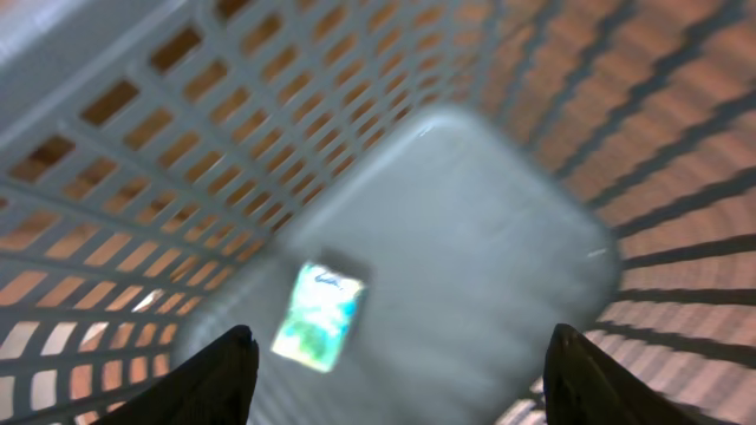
The horizontal direction the grey basket at pixel [195, 111] must move in the image to reach the small shiny green packet is right.
the small shiny green packet is the destination; in depth from the camera, the grey basket at pixel [195, 111] goes farther
Toward the grey basket at pixel [195, 111], the small shiny green packet must move in the image in this vertical direction: up.
